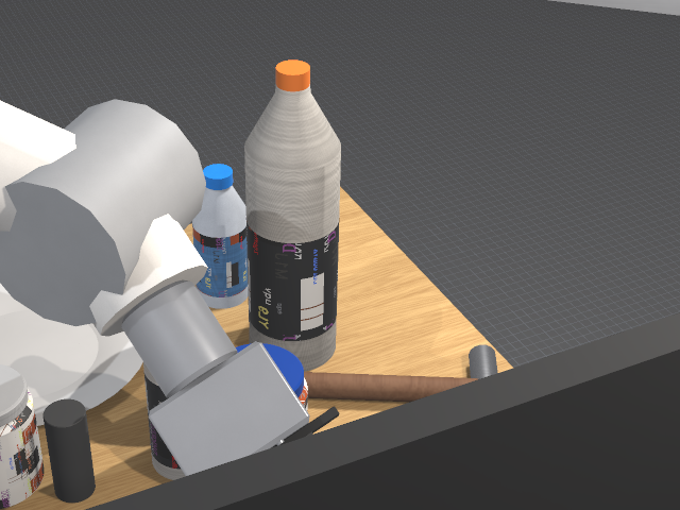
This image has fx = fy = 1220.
Seen from the camera, the bottle at (222, 240) lies at a depth of 1.24m.
Seen from the camera, the cylinder at (69, 451) lies at a depth of 1.02m.
Seen from the camera, the surface at (126, 353) lies at a depth of 1.20m.
Seen from the camera, the surface at (226, 326) lies at a depth of 1.26m.
